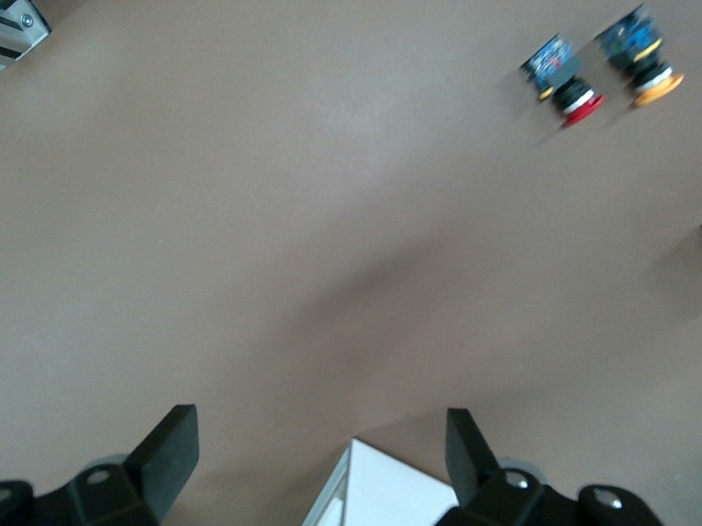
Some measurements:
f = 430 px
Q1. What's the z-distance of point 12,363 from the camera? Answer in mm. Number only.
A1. 531

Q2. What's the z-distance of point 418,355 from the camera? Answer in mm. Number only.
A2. 499

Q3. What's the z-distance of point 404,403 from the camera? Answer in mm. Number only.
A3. 515

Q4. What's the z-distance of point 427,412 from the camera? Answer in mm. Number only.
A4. 516

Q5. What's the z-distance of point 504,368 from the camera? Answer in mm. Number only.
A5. 497

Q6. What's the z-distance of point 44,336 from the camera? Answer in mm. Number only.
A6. 520

